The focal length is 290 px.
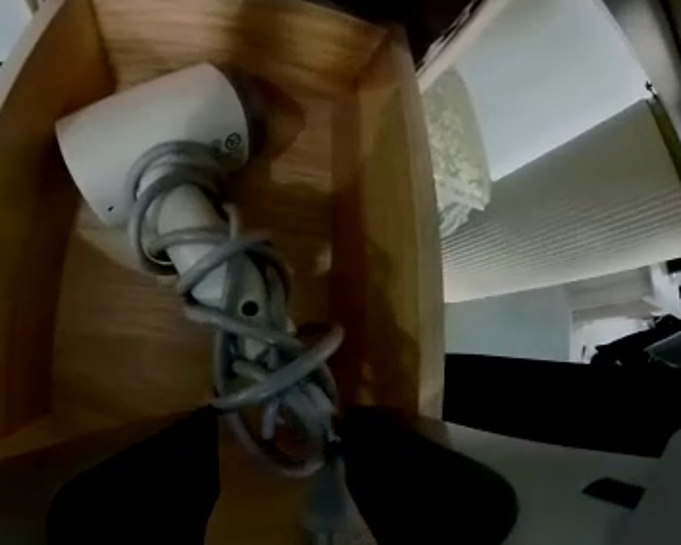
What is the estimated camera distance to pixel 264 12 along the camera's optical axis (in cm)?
14.1

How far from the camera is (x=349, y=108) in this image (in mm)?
210

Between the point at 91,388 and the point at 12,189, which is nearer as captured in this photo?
the point at 12,189

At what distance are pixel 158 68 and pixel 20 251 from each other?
168 mm

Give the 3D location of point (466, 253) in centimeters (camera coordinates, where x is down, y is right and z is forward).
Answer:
(-4.6, 31.5, 72.5)

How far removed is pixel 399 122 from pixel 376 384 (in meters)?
0.143

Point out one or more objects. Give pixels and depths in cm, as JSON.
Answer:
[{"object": "white hair dryer", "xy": [164, 153], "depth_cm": 12.3}]

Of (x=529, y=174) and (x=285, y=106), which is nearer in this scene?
(x=285, y=106)

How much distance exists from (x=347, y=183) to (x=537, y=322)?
1.351 meters

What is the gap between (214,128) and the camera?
0.449 feet

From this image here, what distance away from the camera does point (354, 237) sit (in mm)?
192

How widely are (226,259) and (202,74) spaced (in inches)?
4.55

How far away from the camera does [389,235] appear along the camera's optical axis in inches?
6.26

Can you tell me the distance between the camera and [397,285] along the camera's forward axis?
5.86 inches

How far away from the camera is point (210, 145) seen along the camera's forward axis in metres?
0.139

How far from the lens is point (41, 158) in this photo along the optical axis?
0.329 feet

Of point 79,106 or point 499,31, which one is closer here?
point 79,106

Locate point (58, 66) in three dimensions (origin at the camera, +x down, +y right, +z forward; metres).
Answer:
(-0.118, -0.150, 0.092)
